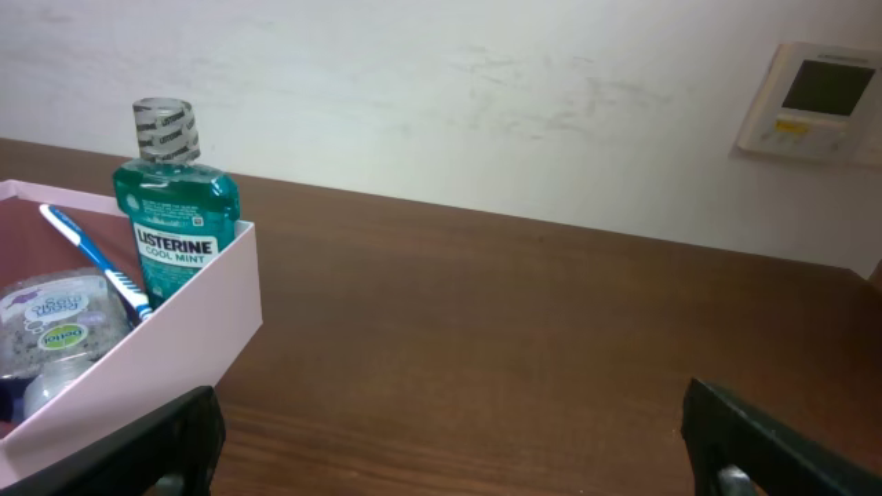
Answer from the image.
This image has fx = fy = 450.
- Give the depth of the teal mouthwash bottle relative to the camera.
- 27.7 cm
- In the direction the gripper is pointing, how far off is the toothbrush?
- 23.1 cm
- The toothbrush on the left side of the tool?
- Yes
